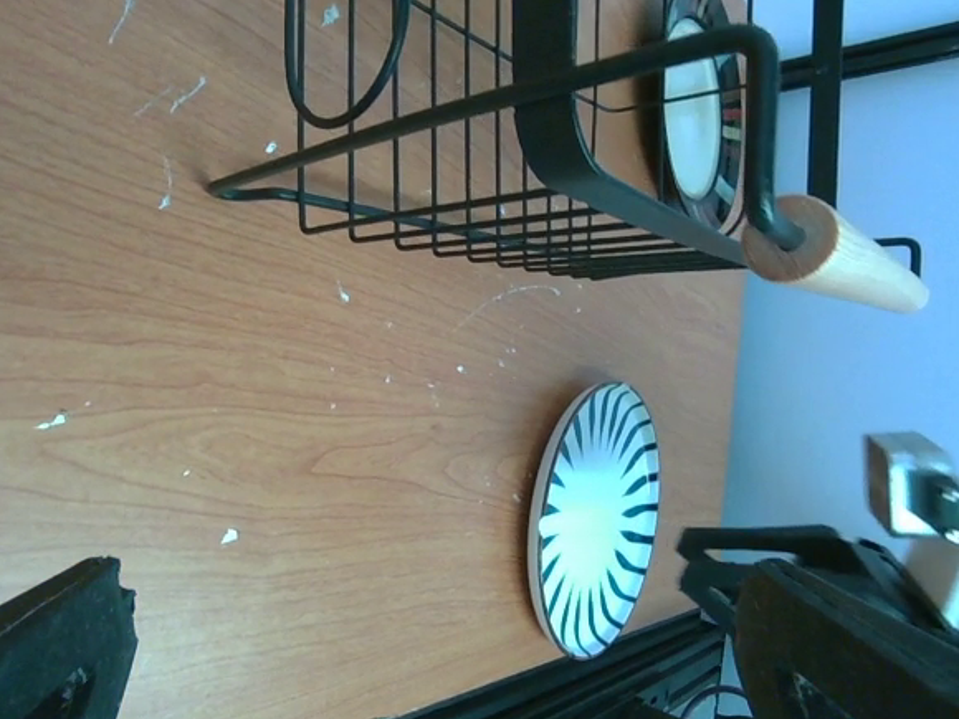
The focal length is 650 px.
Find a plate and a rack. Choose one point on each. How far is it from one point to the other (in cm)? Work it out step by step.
Plate: pixel (592, 519), depth ≈ 49.0 cm
Rack: pixel (450, 114), depth ≈ 15.6 cm
Gap across the image ≈ 21.5 cm
Depth gap = 49.0 - 15.6 = 33.4 cm
Distance = sqrt(gap across the image^2 + depth gap^2) = sqrt(21.5^2 + 33.4^2) = 39.7 cm
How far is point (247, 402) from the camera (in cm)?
25.8
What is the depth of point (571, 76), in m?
0.12
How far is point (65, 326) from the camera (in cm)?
20.4
